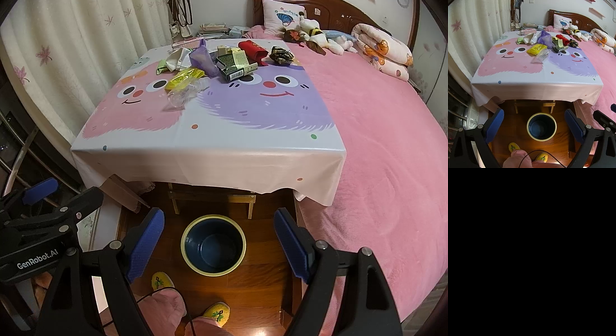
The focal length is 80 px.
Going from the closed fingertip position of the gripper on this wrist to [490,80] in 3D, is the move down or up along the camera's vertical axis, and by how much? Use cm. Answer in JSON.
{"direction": "up", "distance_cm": 5.6}

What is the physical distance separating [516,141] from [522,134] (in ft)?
0.361

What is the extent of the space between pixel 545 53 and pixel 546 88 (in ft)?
0.571

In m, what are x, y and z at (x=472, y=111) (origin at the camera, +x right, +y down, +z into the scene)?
(-0.530, 0.230, 0.534)

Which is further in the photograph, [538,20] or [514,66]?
[538,20]

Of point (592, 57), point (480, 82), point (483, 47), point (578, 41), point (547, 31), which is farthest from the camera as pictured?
point (547, 31)

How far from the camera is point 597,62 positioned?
593 mm

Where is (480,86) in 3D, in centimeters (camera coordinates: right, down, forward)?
(-23.9, 1.0, 31.3)

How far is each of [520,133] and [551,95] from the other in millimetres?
603

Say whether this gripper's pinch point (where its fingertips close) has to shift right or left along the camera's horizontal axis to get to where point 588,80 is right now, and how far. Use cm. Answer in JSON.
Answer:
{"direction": "right", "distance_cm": 24.4}

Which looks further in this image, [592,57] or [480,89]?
[592,57]

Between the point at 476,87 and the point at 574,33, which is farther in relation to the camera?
the point at 574,33

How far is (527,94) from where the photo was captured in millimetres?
351

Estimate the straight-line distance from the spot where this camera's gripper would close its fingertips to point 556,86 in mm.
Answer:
213

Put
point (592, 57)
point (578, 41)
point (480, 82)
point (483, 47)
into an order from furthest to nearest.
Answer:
point (578, 41) > point (592, 57) > point (483, 47) > point (480, 82)

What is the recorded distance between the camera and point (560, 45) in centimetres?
42.6

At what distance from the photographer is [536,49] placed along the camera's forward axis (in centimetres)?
38.6

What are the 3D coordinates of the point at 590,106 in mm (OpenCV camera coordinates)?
(399, 147, 420)

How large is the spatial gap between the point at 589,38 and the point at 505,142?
2172 millimetres

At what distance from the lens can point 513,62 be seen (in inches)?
13.58

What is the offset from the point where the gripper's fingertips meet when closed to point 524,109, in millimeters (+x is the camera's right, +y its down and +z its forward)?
(-93, 241, 740)

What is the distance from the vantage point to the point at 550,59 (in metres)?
0.359

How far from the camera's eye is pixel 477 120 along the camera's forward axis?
0.534 meters

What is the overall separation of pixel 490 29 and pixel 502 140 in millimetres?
1048

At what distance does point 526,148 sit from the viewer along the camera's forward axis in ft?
1.972

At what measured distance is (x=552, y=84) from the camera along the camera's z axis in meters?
0.302

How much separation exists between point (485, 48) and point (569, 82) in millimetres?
636
